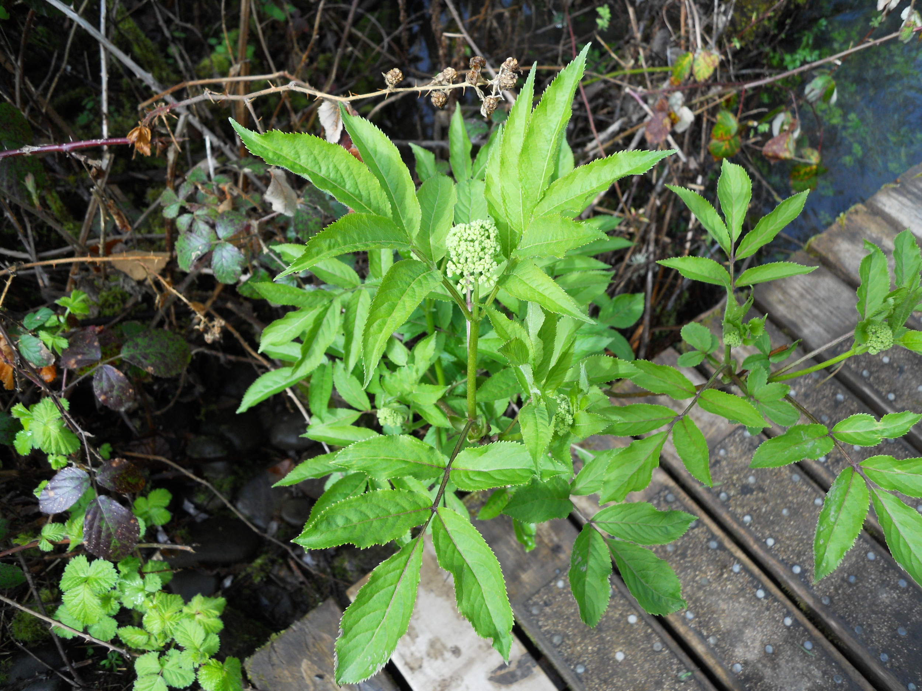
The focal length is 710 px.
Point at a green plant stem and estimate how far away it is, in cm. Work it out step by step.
Pixel: (820, 365)
Edges: (769, 380), (867, 348)
Span in the image = √((867 - 769)² + (380 - 348)²) = 103 px
True span ≈ 8.7 cm
Distance from the camera = focal length × true span / span in the image = 710 × 8.7 / 103 = 60.0 cm
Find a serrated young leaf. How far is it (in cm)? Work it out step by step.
Pixel: (513, 166)
Edges: (505, 254), (535, 63)
Span in the image = √((535 - 505)² + (254 - 63)²) = 193 px
True span ≈ 11.7 cm
Distance from the camera = focal length × true span / span in the image = 710 × 11.7 / 193 = 43.0 cm
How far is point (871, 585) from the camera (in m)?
0.720
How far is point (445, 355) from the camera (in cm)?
73.3
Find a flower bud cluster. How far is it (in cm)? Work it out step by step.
Pixel: (473, 252)
Edges: (467, 289), (478, 219)
Span in the image = √((478 - 467)² + (289 - 219)²) = 71 px
True span ≈ 4.3 cm
Distance from the camera = focal length × true span / span in the image = 710 × 4.3 / 71 = 43.0 cm
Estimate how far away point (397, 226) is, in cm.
42.5
